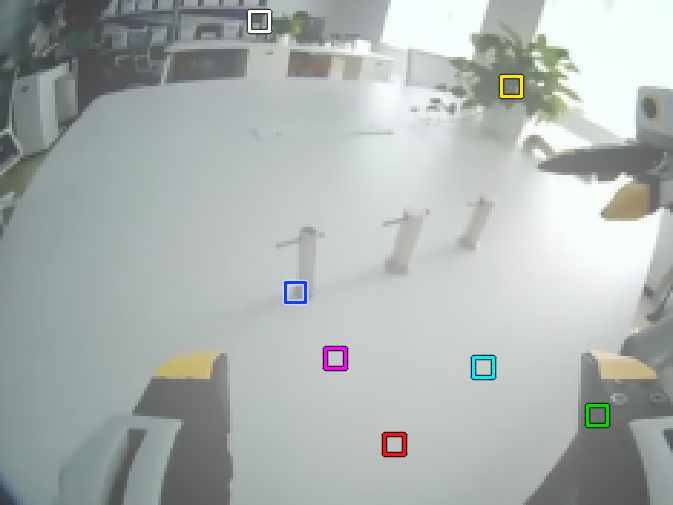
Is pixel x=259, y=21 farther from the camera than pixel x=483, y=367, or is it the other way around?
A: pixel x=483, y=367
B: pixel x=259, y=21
B: pixel x=259, y=21
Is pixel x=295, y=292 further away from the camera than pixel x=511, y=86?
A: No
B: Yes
A: No
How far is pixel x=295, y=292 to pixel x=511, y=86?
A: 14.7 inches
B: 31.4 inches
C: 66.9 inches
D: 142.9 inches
B: 31.4 inches
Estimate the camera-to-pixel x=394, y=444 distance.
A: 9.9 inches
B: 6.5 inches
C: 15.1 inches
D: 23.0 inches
B: 6.5 inches
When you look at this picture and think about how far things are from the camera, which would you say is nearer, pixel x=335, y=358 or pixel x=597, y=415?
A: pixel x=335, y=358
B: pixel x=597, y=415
B: pixel x=597, y=415
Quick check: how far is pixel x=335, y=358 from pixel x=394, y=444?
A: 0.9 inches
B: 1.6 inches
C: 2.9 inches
C: 2.9 inches
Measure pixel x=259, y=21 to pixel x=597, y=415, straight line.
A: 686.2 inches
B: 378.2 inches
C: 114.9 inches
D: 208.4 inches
D: 208.4 inches
